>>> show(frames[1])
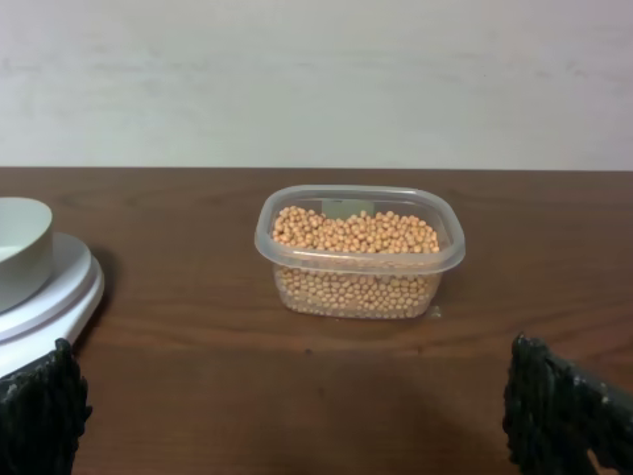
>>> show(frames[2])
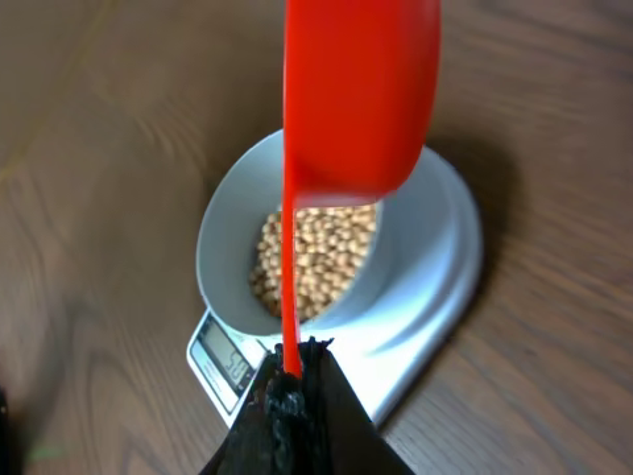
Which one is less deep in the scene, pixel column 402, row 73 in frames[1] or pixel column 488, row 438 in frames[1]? Pixel column 488, row 438 in frames[1], I think.
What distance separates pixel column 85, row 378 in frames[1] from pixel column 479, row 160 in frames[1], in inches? Roughly 22.1 inches.
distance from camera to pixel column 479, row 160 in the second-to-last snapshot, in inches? It's 24.8 inches away.
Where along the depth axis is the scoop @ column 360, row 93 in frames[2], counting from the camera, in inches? About 3.8 inches.
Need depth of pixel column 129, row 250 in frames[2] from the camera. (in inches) Somewhere near 17.9 inches.
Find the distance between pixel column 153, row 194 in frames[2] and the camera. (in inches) Roughly 18.3 inches.
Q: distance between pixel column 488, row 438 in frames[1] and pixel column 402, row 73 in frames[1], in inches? The distance is about 17.6 inches.
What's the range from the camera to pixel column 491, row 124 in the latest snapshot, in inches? I'd estimate 10.6 inches.
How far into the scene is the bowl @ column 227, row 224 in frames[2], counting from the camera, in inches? The depth is 10.5 inches.
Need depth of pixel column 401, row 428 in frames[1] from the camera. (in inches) I'd estimate 10.6 inches.
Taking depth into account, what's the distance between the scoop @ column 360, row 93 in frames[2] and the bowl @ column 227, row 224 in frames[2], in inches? 7.2 inches
